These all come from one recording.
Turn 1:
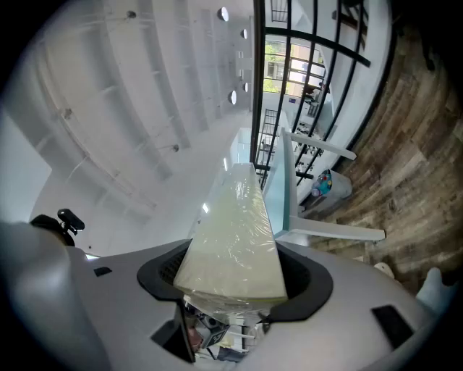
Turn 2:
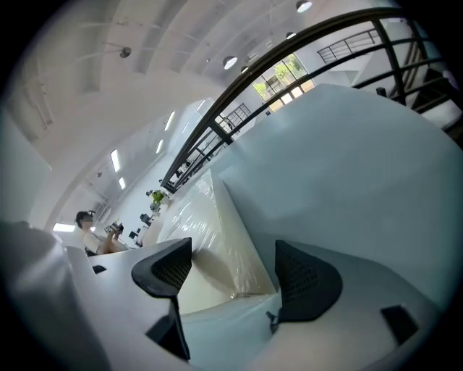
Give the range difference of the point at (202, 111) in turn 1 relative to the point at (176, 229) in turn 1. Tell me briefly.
Roughly 4.7 ft farther from the camera.
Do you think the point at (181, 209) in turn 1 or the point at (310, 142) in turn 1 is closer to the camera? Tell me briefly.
Should be the point at (310, 142) in turn 1.
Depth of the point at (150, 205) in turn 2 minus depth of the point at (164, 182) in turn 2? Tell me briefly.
About 9.5 ft further away.
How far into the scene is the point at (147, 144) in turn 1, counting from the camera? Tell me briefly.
Roughly 6.5 ft from the viewpoint.
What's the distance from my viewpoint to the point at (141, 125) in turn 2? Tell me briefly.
Close to 5.0 ft.
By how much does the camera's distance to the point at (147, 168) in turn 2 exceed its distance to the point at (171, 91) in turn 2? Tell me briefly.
Roughly 8.8 ft farther from the camera.
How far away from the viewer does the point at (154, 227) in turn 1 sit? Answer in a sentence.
I'd estimate 6.9 ft.
